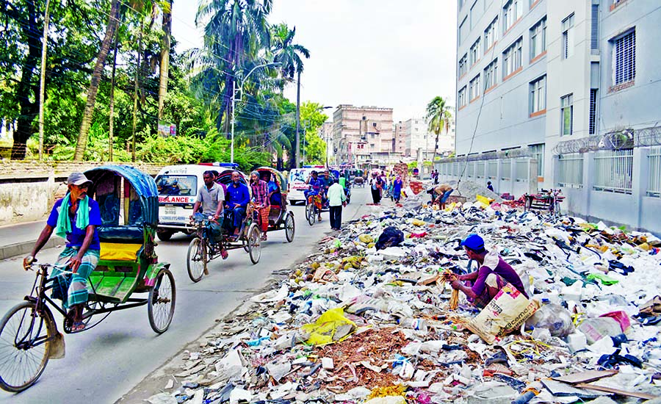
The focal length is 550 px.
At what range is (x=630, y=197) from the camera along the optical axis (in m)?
15.2

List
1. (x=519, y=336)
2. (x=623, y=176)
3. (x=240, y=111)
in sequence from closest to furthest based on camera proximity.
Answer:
(x=519, y=336) < (x=623, y=176) < (x=240, y=111)

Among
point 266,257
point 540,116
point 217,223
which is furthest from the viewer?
point 540,116

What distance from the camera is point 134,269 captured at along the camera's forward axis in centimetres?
649

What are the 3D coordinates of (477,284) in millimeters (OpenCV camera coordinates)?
(1619, 913, 6059)

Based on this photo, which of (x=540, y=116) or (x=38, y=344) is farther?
(x=540, y=116)

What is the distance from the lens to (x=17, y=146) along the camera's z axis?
73.6 feet

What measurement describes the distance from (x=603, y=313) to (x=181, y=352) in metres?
4.87

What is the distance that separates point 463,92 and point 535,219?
39357 mm

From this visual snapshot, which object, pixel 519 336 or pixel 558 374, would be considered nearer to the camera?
pixel 558 374

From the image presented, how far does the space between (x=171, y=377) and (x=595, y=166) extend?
1703 cm

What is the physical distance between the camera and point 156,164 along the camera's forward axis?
2931 centimetres

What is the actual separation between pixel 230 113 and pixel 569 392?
43.1 meters

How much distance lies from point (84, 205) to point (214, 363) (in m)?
2.09

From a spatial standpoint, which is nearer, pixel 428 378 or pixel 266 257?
pixel 428 378

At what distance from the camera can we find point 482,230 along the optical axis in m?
13.5

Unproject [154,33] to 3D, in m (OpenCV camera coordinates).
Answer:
(-10.62, -10.18, 33.09)

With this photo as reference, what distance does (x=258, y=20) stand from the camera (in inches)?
1805

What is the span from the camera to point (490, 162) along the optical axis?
35.5m

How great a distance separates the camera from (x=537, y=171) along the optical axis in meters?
27.2

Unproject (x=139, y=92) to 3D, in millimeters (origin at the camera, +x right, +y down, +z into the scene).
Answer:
(-12619, -7242, 36156)

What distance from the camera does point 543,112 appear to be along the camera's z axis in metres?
28.3

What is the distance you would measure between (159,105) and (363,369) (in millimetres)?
32495
